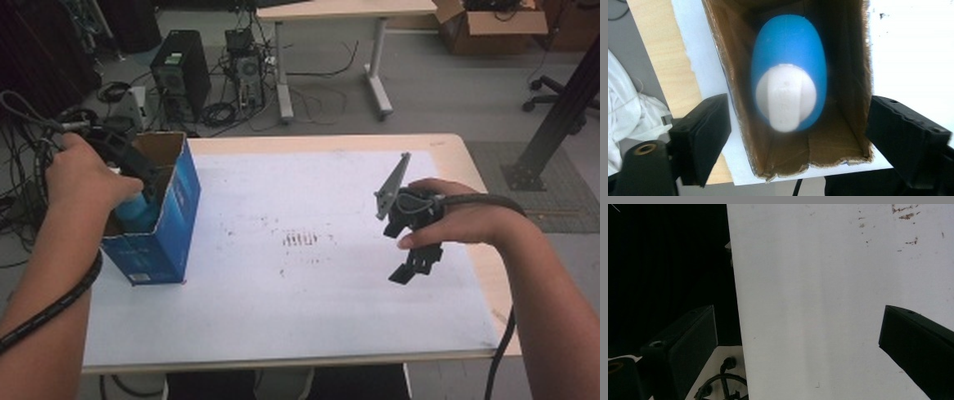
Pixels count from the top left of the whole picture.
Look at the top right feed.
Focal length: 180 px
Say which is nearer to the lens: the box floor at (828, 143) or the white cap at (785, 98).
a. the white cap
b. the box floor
a. the white cap

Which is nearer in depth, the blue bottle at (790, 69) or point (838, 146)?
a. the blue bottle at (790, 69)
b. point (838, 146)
a. the blue bottle at (790, 69)

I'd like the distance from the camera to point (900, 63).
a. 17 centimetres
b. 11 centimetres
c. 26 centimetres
c. 26 centimetres

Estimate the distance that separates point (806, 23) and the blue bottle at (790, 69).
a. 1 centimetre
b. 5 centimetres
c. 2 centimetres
b. 5 centimetres

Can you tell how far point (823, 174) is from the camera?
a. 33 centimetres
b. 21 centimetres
a. 33 centimetres

